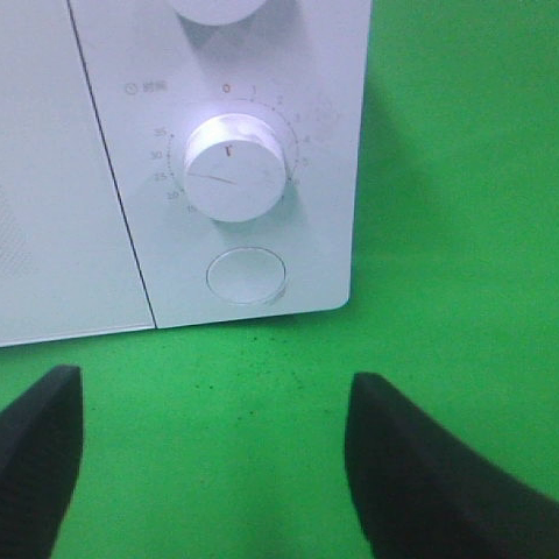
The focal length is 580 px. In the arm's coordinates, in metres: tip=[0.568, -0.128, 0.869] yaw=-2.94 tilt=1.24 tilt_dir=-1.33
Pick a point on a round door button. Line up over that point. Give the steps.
Round door button: at (248, 278)
Going straight down, the gripper lands: below the picture
Gap right in the picture ≈ 0.008 m
Gap up in the picture ≈ 0.117 m
Picture right, in the arm's axes = (cos(yaw), sin(yaw)) = (cos(-2.94), sin(-2.94)) = (-0.980, -0.200)
Picture up, in the arm's axes = (-sin(yaw), cos(yaw)) = (0.200, -0.980)
Move = gap right * picture right + gap up * picture up = 0.008 * (-0.980, -0.200) + 0.117 * (0.200, -0.980) = (0.016, -0.116) m
New position = tip + move = (0.568, -0.128) + (0.016, -0.116) = (0.584, -0.244) m
Length of the move = sqrt(0.016^2 + (-0.116)^2) = 0.117 m
Lined up before moving (within 0.02 m)? 0.117 >= 0.02, so no
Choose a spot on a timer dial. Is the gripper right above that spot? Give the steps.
Timer dial: at (236, 167)
Going straight down, the gripper lands: below the picture
Gap right in the picture ≈ 0.007 m
Gap up in the picture ≈ 0.101 m
Picture right, in the arm's axes = (cos(yaw), sin(yaw)) = (cos(-2.94), sin(-2.94)) = (-0.980, -0.200)
Picture up, in the arm's axes = (-sin(yaw), cos(yaw)) = (0.200, -0.980)
Move = gap right * picture right + gap up * picture up = 0.007 * (-0.980, -0.200) + 0.101 * (0.200, -0.980) = (0.013, -0.100) m
New position = tip + move = (0.568, -0.128) + (0.013, -0.100) = (0.581, -0.228) m
Length of the move = sqrt(0.013^2 + (-0.100)^2) = 0.101 m
Lined up (within 0.02 m)? 0.101 >= 0.02, so no
